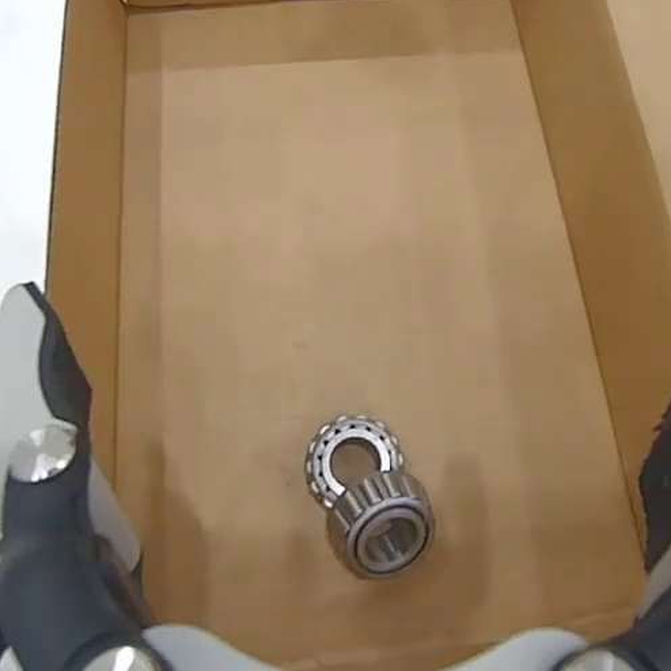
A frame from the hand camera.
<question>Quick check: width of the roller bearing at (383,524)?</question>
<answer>Around 3.6cm.</answer>
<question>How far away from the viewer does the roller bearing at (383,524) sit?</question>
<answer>Around 22.2cm.</answer>
